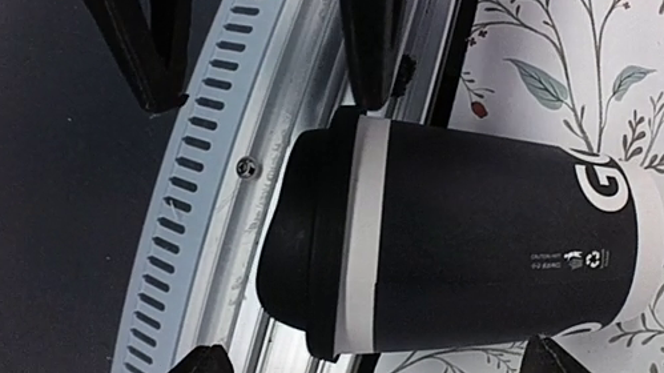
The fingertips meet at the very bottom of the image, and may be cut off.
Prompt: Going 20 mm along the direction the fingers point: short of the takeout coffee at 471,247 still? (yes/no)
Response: Yes.

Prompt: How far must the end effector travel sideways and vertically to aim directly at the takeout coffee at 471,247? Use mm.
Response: 27 mm right; 10 mm up.

